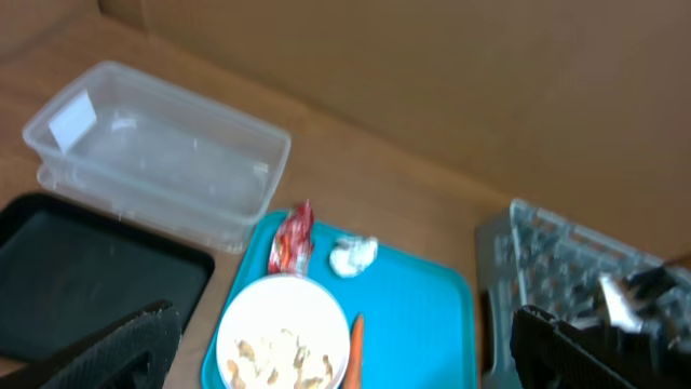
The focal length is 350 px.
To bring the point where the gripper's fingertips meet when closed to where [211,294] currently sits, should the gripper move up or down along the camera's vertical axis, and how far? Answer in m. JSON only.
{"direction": "down", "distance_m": 0.108}

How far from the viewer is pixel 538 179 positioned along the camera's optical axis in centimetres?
83.4

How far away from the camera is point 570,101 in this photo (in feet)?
2.20

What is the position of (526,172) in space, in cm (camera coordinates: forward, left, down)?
(82.4, -42.3, -5.5)

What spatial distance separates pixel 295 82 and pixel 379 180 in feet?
0.93

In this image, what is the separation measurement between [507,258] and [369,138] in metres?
0.39

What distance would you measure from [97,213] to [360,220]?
41.9cm

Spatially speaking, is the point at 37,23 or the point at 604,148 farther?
the point at 604,148

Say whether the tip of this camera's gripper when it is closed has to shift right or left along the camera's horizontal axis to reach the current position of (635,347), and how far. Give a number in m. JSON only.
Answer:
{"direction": "right", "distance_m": 0.250}

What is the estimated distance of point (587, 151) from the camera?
0.75 meters

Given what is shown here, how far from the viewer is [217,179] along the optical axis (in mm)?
605

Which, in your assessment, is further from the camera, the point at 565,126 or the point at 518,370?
the point at 565,126

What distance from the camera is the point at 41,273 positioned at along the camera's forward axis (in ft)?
1.45

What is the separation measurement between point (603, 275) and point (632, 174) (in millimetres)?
232

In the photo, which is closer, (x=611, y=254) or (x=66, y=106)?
(x=66, y=106)

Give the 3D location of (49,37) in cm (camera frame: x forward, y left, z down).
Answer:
(64.7, 55.5, -29.5)

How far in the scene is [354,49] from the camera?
68.2 centimetres

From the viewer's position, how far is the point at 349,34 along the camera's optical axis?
66.3cm

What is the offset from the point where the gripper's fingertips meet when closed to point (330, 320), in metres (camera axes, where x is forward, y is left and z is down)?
(0.433, 0.023, 0.154)

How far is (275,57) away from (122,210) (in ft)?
1.38

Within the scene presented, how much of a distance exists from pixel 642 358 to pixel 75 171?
2.171 ft

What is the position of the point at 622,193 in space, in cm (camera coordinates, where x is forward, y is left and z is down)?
(81.1, -64.3, -0.4)

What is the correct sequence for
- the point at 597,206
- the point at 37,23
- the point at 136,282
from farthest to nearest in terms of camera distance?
the point at 597,206, the point at 37,23, the point at 136,282

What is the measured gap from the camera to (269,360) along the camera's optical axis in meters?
0.47

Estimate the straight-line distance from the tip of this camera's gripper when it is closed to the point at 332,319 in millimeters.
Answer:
460

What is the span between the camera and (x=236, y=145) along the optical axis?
2.037ft

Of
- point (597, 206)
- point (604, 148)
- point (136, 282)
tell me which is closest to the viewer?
point (136, 282)
